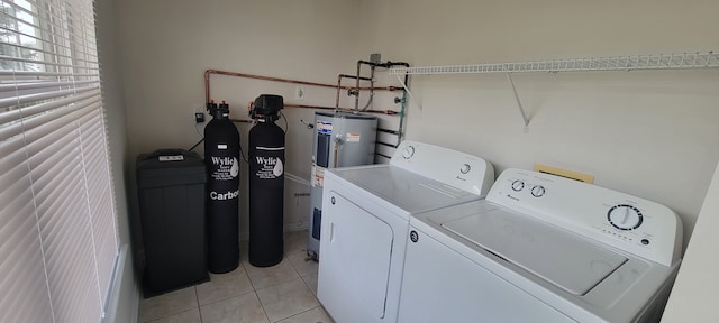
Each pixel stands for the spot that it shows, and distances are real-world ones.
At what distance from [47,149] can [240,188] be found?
2.02 m

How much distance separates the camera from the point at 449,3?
2.03m

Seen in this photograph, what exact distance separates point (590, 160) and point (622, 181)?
15cm

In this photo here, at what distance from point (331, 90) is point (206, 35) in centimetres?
111

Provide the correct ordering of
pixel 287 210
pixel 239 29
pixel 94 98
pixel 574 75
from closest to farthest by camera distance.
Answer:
1. pixel 94 98
2. pixel 574 75
3. pixel 239 29
4. pixel 287 210

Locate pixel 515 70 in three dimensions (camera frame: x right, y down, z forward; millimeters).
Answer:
(719, -423, 1407)

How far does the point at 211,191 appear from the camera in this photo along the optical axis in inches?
83.5

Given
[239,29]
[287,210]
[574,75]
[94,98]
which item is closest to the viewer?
[94,98]

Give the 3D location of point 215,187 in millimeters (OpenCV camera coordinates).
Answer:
(-1002, 183, 2113)

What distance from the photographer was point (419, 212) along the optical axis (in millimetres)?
1319

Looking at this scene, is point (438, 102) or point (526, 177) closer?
point (526, 177)

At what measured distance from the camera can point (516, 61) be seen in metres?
1.68

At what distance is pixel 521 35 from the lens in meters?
1.65

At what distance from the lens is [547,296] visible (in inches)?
33.5

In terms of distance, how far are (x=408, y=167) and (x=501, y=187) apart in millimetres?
644

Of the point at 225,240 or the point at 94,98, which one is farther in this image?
the point at 225,240

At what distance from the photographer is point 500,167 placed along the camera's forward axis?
178cm

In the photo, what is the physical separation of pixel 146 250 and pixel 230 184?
64 centimetres

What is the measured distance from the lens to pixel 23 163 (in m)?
0.52

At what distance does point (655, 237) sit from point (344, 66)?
8.09 ft

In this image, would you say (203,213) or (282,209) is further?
(282,209)

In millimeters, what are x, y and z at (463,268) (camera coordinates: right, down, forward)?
(363, 375, 1062)

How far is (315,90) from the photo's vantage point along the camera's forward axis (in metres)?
2.79
